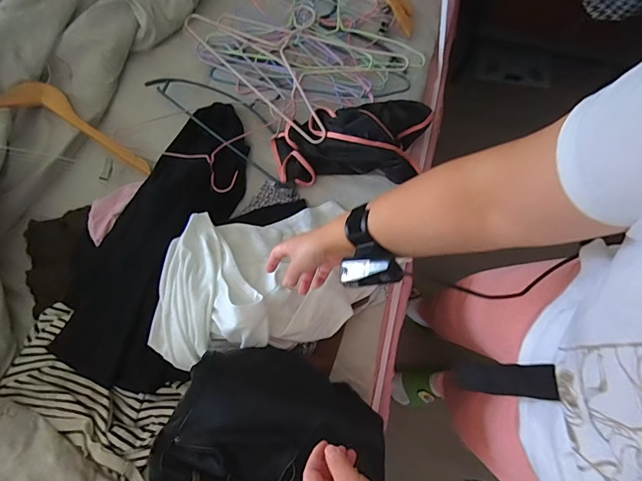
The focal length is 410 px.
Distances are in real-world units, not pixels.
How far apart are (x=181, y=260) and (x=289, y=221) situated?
21.0cm

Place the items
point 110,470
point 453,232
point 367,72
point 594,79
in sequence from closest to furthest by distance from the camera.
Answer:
point 453,232
point 110,470
point 367,72
point 594,79

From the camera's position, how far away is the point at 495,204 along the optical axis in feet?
1.154

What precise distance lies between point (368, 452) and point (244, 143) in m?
0.624

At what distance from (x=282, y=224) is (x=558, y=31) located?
1.054 m

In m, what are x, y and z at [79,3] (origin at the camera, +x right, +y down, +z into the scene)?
(-0.530, -0.520, 0.901)

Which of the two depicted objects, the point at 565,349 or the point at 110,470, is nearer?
the point at 565,349

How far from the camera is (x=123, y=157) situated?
0.849 metres

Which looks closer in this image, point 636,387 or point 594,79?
point 636,387

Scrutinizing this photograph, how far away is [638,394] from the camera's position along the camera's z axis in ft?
0.796

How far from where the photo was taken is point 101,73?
88.1 cm

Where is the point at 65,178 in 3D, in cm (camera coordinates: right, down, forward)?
(-51.7, -12.6, 83.0)

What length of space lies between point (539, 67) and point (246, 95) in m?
1.220

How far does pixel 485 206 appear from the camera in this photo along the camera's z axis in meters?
0.359

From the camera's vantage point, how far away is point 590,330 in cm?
28.0

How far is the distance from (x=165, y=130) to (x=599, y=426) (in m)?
0.858

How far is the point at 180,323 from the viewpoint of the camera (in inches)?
27.06

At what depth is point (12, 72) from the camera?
816 mm

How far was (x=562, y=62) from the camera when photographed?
4.208 feet

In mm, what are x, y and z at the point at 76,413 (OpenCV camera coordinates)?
(-414, 292, 695)

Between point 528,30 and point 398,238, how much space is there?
1.123m

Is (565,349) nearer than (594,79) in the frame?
Yes

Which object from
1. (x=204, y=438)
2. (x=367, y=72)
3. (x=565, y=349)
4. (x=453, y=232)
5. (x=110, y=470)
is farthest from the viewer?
(x=367, y=72)
